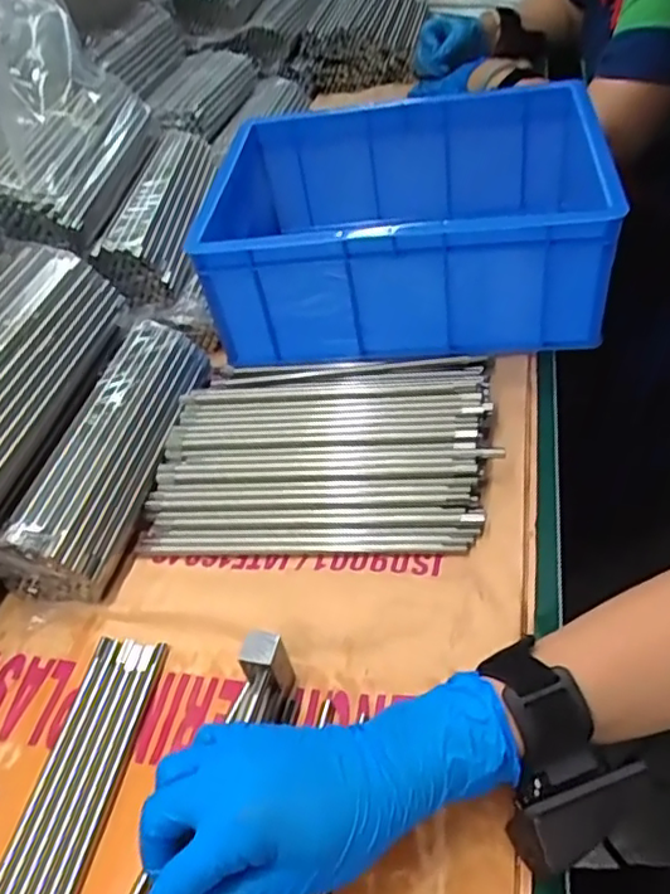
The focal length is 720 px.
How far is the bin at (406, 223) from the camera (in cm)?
66.5
